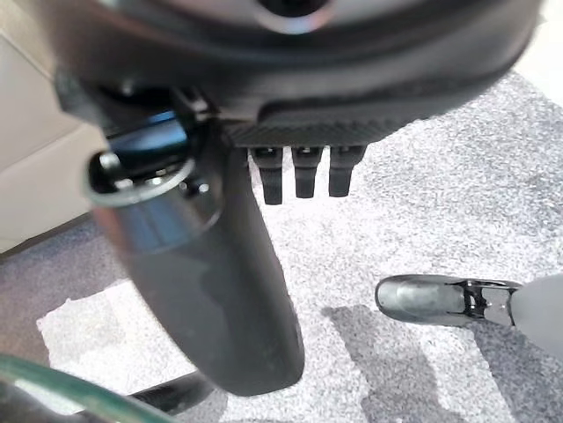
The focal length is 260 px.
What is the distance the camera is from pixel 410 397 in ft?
1.235

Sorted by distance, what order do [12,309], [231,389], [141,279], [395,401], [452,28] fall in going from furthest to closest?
[12,309], [395,401], [231,389], [141,279], [452,28]

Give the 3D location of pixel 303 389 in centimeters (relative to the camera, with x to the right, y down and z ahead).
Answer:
(3.6, 25.8, 40.7)

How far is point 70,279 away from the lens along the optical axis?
548mm

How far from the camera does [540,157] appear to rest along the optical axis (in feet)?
1.411

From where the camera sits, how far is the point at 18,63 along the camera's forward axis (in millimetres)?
267

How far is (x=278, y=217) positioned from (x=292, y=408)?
30.5 cm

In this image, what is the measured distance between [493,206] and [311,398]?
413 millimetres

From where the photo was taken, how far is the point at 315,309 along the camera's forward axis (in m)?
0.433

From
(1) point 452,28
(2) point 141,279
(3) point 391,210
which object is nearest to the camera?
(1) point 452,28

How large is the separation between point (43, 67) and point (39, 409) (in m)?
0.324

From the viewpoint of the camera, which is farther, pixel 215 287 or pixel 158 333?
pixel 158 333

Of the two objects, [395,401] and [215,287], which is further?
[395,401]

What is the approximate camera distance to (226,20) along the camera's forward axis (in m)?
0.039

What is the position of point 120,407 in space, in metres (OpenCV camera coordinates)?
(-0.038, 0.044, 0.063)

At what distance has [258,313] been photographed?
7.4cm

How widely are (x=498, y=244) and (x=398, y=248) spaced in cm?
14.4

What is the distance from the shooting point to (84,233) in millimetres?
570

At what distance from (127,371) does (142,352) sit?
4.0 cm

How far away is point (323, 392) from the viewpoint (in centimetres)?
40.0

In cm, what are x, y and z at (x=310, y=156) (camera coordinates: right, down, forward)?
(1.5, -3.0, 12.6)

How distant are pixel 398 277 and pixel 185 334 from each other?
1.347 ft
